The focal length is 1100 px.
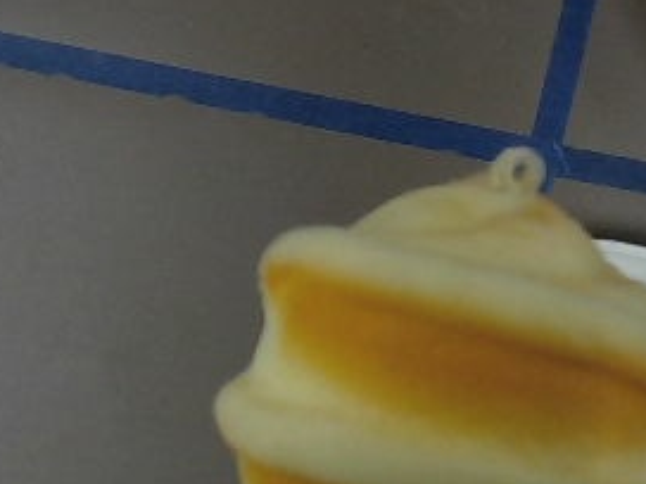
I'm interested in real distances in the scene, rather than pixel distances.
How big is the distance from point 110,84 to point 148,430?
11.4 centimetres

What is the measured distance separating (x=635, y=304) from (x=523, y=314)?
14 mm

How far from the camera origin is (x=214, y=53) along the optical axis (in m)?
0.341

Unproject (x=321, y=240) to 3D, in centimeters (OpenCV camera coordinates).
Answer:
(0.0, 0.0, 12.8)

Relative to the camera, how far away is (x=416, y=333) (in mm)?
120

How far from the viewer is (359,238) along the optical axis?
128 millimetres

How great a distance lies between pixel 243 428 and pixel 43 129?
240 mm

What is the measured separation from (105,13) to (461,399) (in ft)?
0.816

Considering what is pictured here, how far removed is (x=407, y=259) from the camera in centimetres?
12.4

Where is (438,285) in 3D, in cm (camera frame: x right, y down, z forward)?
(1.3, 0.5, 12.1)

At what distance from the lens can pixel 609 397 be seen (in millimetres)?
121

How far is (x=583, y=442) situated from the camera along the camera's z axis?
0.121 meters

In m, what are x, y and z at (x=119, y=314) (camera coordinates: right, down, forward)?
(-0.066, 0.023, 0.357)

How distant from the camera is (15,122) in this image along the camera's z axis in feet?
1.134

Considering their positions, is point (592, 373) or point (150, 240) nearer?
point (592, 373)

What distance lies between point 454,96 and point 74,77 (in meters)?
0.117

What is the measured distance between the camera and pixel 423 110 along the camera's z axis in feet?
1.124

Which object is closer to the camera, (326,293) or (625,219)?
(326,293)

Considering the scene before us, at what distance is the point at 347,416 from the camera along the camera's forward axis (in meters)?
0.122
